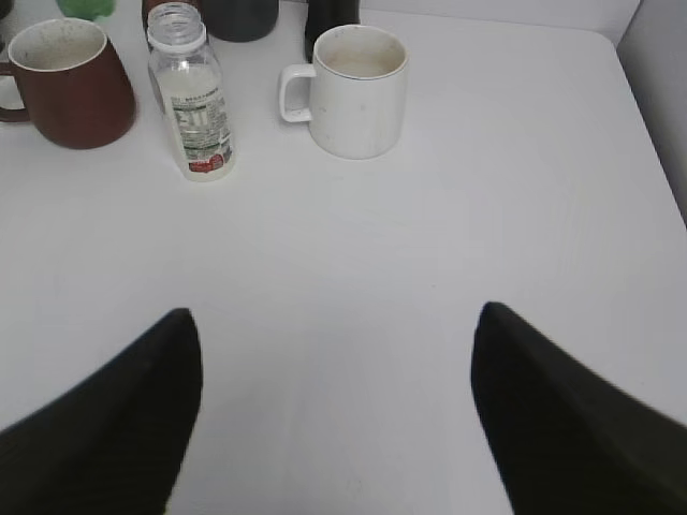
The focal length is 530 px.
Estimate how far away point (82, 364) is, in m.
0.356
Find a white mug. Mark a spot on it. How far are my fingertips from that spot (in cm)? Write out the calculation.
Where the fingertips would meet: pixel (340, 348), depth ~ 12.1 cm
White mug: pixel (349, 122), depth ~ 45.2 cm
Ahead = object depth - fingertip depth = 45.2 - 12.1 = 33.1 cm
Right of the fingertips ~ 0.4 cm
Down from the fingertips ~ -12.4 cm
Straight-line distance = sqrt(ahead**2 + right**2 + down**2) = sqrt(33.1**2 + 0.4**2 + (-12.4)**2) = 35.3 cm
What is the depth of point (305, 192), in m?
0.455
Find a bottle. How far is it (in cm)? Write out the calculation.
Position in the image: (185, 67)
Edge pixels: (158, 97), (221, 85)
Size in pixels = sqrt((221 - 158)**2 + (97 - 85)**2) = 64 px
True size ~ 4.6 cm
Depth = focal length * true size / size in pixels = 530 * 4.6 / 64 = 38.1 cm
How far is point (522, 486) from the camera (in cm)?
9.5
